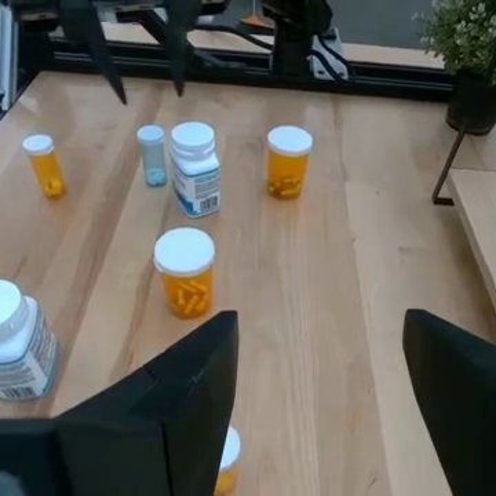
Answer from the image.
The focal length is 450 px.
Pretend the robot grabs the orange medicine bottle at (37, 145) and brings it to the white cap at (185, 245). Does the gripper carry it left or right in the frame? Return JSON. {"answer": "right"}
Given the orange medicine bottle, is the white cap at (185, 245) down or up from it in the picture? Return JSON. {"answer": "down"}
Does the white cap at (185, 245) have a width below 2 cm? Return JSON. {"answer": false}
